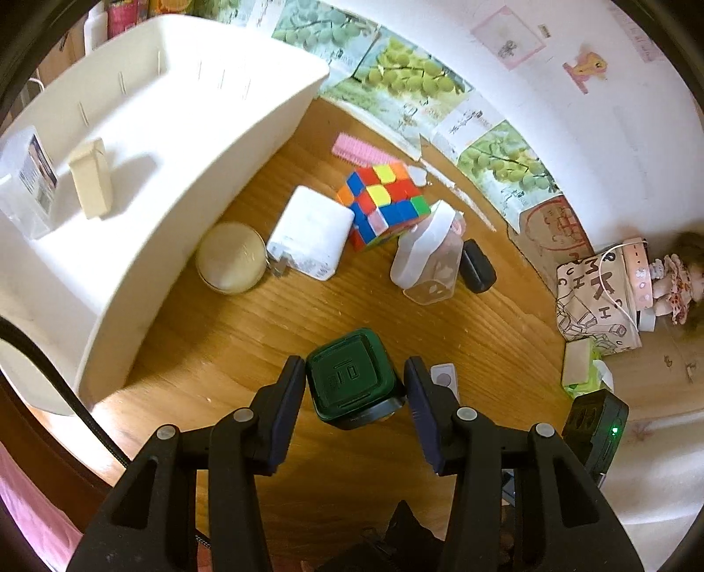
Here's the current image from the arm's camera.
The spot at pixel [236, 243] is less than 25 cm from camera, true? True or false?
true

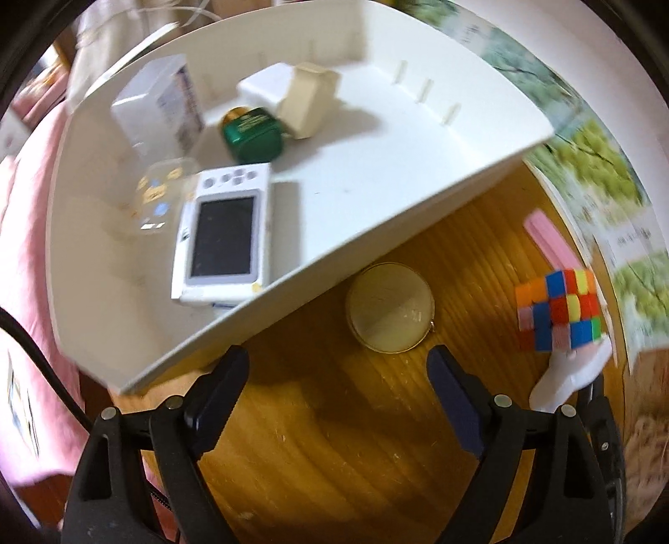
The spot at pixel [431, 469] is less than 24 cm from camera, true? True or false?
true

